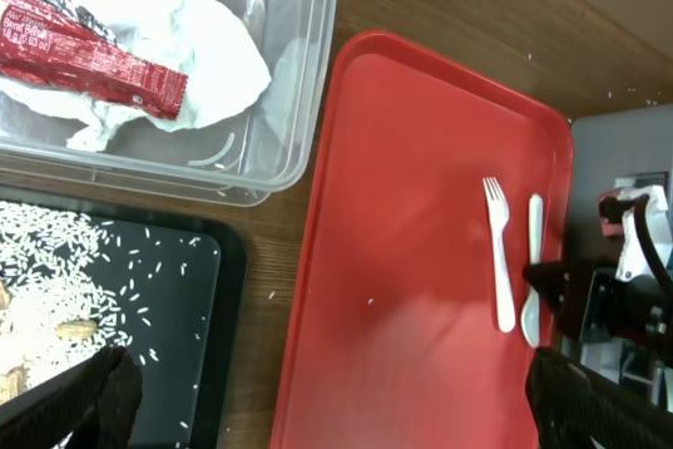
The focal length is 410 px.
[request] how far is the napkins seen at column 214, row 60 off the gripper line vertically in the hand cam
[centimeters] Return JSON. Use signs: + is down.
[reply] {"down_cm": -5.2}
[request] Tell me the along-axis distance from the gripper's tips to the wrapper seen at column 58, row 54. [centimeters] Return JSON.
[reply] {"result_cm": 15.7}
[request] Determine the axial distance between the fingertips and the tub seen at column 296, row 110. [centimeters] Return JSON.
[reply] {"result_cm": 14.6}
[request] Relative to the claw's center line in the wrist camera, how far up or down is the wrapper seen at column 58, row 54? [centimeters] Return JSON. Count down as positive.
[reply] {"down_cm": -6.0}
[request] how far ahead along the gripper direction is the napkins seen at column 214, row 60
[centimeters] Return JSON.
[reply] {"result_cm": 21.8}
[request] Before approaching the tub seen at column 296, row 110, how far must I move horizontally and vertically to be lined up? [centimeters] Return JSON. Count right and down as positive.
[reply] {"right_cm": -1.9, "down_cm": -3.2}
